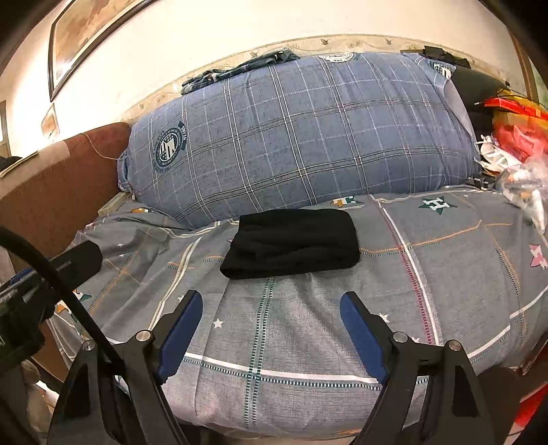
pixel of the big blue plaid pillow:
x=298, y=137
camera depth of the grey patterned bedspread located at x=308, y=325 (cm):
26.2
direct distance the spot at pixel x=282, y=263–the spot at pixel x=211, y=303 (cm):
14.2
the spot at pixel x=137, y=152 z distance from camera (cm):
63.1
